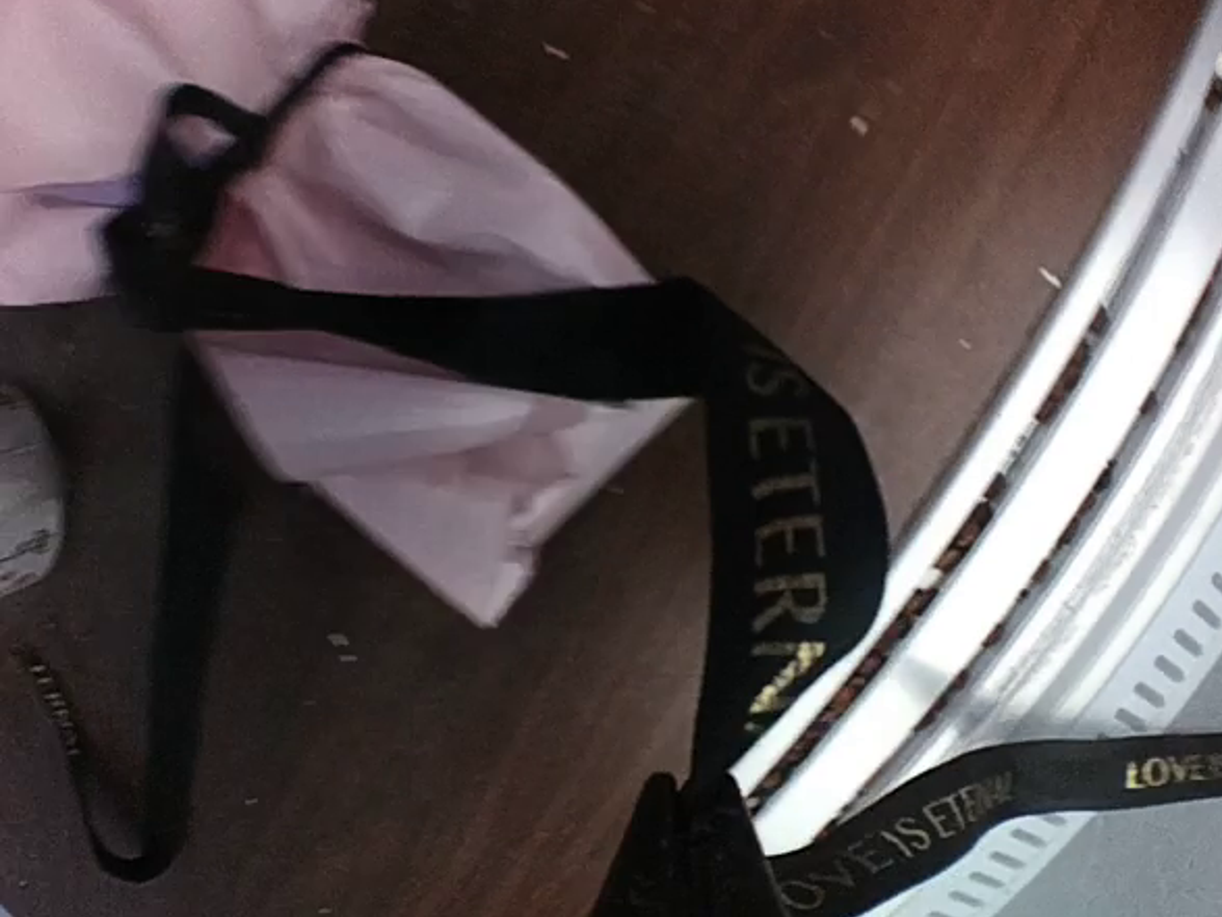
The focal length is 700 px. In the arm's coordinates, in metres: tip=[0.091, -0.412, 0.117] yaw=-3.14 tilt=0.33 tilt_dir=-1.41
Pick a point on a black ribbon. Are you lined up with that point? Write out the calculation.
Black ribbon: at (797, 504)
Going straight down, the gripper lands at: (709, 595)
Gap right in the picture: about 0.014 m
Gap up in the picture: about 0.043 m
Picture right, in the arm's axes = (cos(yaw), sin(yaw)) = (cos(-3.14), sin(-3.14)) = (-1.000, -0.002)
Picture up, in the arm's axes = (-sin(yaw), cos(yaw)) = (0.002, -1.000)
Move = gap right * picture right + gap up * picture up = 0.014 * (-1.000, -0.002) + 0.043 * (0.002, -1.000) = (-0.014, -0.043) m
Target = tip + move = (0.091, -0.412) + (-0.014, -0.043) = (0.077, -0.455) m
Length of the move = sqrt((-0.014)^2 + (-0.043)^2) = 0.045 m
Lined up (within 0.02 m)? 0.045 >= 0.02, so no
